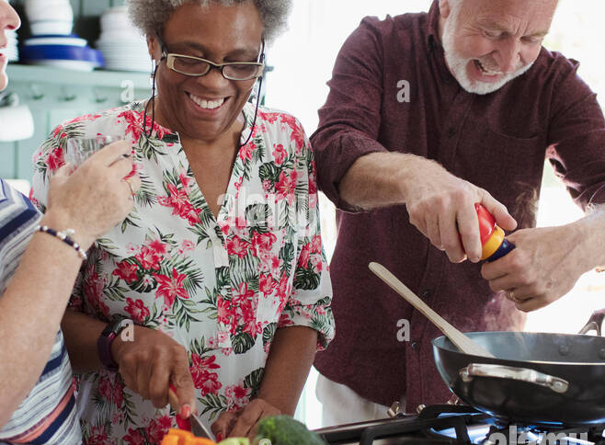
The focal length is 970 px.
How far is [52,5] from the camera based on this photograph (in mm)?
3591

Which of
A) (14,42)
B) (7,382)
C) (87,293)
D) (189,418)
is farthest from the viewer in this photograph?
(14,42)

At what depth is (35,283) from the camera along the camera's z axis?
47.0 inches

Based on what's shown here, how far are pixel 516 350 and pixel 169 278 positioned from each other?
600 mm

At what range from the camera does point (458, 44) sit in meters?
1.97

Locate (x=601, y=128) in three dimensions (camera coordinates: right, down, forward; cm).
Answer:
(61, -19, 202)

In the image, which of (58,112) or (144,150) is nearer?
(144,150)

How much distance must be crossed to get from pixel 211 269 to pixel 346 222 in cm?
53

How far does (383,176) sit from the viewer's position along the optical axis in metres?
1.67

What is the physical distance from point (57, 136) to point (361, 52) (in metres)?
0.70

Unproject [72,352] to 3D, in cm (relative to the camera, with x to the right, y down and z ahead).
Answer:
(-39, 22, 162)

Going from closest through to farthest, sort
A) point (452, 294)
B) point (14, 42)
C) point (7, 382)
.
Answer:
point (7, 382)
point (452, 294)
point (14, 42)

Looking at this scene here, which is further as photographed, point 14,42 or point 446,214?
point 14,42

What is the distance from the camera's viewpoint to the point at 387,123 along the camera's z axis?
2081 mm

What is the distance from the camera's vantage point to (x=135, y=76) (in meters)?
3.86

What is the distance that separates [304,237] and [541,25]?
61cm

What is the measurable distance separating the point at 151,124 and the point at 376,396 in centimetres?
79

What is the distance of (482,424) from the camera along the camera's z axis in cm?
153

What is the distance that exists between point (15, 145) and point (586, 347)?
9.02 feet

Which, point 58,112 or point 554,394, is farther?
point 58,112

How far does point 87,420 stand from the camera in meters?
1.72

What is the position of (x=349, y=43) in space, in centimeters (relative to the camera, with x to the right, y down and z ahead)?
(10, -38, 210)

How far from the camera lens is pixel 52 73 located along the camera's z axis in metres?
3.55
